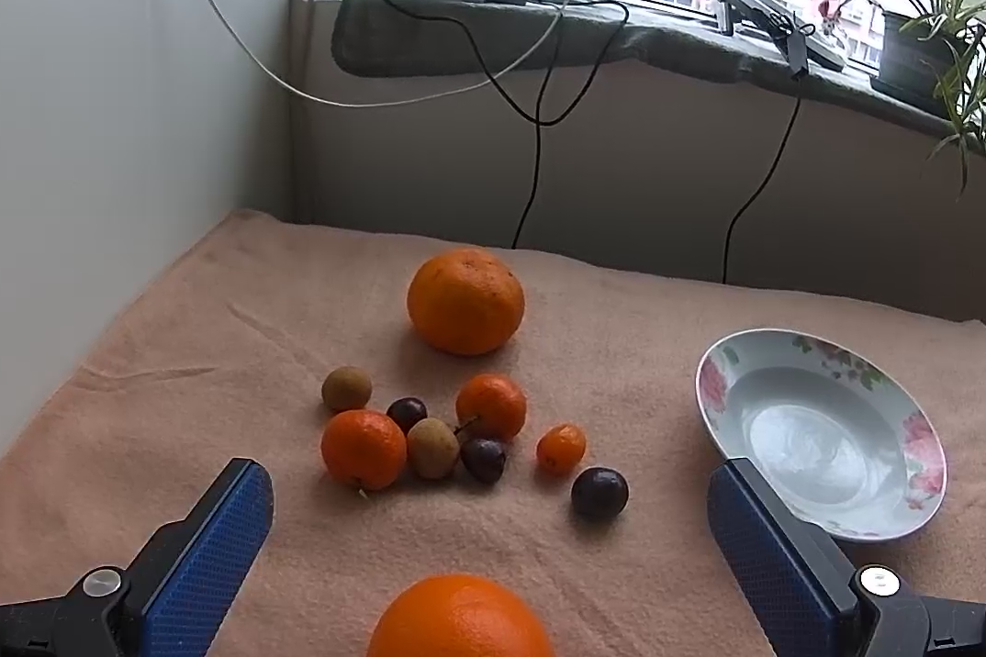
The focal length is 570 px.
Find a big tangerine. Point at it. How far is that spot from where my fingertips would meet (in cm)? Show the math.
Where the fingertips would meet: at (488, 453), depth: about 13.1 cm
Big tangerine: at (465, 302), depth: about 32.9 cm
Ahead = object depth - fingertip depth = 32.9 - 13.1 = 19.8 cm
Right of the fingertips: about -1.4 cm
Down from the fingertips: about -3.7 cm
Distance = sqrt(ahead^2 + right^2 + down^2) = sqrt(19.8^2 + (-1.4)^2 + (-3.7)^2) = 20.2 cm
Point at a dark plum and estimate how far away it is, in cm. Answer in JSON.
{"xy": [599, 492], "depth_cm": 25.0}
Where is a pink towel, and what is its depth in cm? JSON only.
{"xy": [637, 614], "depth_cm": 21.0}
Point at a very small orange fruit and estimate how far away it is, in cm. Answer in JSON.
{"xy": [559, 449], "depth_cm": 27.4}
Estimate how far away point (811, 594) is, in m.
0.07
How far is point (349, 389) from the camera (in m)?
0.29
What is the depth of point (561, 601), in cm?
21.5
